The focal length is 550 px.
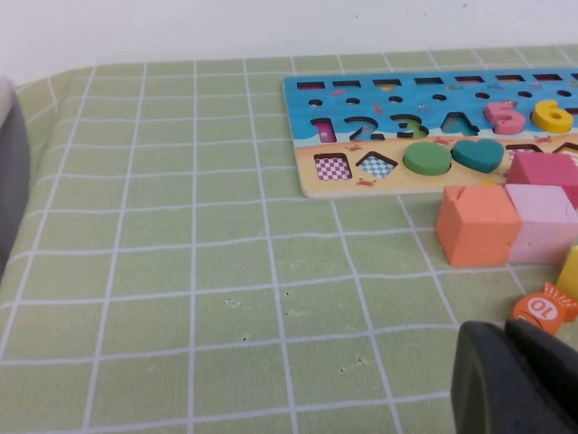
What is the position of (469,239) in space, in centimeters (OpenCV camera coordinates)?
(10.1, 1.0, 31.4)

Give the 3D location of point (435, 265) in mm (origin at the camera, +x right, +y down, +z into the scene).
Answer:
(86, 26, 328)

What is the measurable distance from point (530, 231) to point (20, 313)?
11.17 inches

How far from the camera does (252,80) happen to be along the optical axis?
517 millimetres

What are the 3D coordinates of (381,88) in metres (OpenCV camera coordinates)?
(0.082, -0.122, 0.501)

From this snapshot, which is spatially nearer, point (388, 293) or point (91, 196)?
point (388, 293)

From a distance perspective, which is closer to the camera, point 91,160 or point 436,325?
point 436,325

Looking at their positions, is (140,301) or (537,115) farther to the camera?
(537,115)

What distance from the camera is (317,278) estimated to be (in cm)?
31.7

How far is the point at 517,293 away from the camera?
31.3cm

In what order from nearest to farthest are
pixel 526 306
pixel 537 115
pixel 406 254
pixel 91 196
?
pixel 526 306 < pixel 406 254 < pixel 91 196 < pixel 537 115

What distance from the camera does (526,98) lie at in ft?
1.594

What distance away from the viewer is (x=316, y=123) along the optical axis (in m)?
0.457

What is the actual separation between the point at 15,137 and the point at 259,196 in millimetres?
286

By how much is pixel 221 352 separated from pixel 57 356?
0.265 feet

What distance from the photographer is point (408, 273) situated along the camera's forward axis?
322 millimetres

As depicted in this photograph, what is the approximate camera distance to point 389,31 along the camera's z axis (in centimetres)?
57.0

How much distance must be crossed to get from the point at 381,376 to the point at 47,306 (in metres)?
0.180

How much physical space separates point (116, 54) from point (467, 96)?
1.103 feet

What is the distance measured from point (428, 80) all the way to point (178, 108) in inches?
9.13

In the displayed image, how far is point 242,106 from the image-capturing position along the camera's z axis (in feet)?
1.568

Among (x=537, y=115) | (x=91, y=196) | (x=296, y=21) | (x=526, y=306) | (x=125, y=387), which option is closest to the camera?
(x=125, y=387)

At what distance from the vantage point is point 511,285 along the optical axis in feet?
1.041
